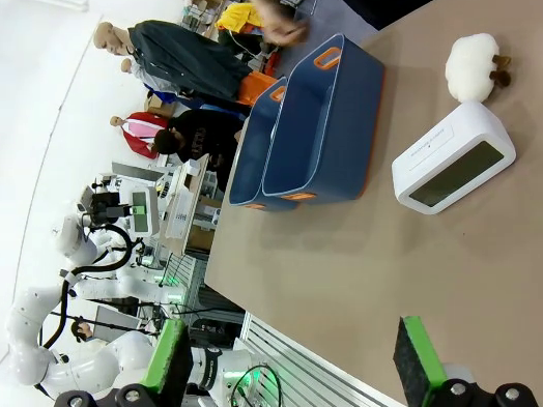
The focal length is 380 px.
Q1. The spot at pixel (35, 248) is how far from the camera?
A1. Roughly 419 cm

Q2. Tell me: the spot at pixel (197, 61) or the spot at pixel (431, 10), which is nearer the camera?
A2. The spot at pixel (431, 10)

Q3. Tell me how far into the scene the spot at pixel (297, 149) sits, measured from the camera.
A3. Roughly 72 cm

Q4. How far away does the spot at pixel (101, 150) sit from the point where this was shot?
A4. Roughly 456 cm

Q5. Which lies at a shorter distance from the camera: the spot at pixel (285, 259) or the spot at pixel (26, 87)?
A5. The spot at pixel (285, 259)

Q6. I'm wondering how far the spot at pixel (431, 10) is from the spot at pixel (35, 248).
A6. Roughly 503 cm

